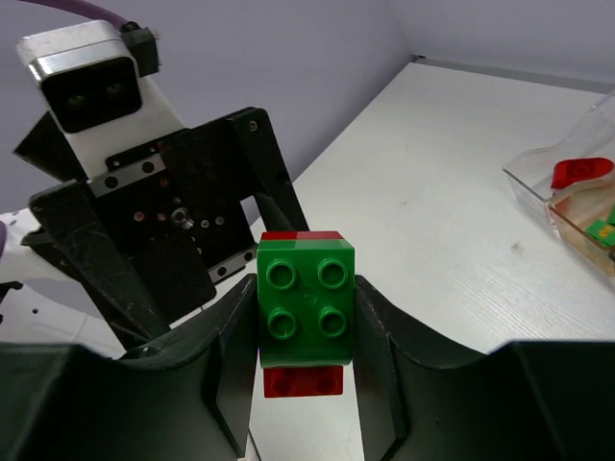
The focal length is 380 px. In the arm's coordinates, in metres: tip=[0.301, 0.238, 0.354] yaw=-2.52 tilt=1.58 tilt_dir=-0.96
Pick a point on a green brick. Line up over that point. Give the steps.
Green brick: at (306, 276)
Where the gripper would land: (304, 281)
Offset right in the image ≈ 0.013 m
Offset up in the image ≈ -0.013 m
Image right, in the arm's axes = (cos(yaw), sin(yaw)) = (cos(-2.52), sin(-2.52)) = (-0.813, -0.582)
Image up, in the arm's axes = (-sin(yaw), cos(yaw)) = (0.582, -0.813)
Move = offset right · image right + offset up · image up = 0.013 · (-0.813, -0.582) + (-0.013) · (0.582, -0.813) = (-0.018, 0.003) m
Goal = tip + move = (0.301, 0.238) + (-0.018, 0.003) = (0.283, 0.241) m
Distance to move = √((-0.018)² + 0.003²) = 0.018 m
Lined up already (within 0.02 m)? 0.018 < 0.02, so yes
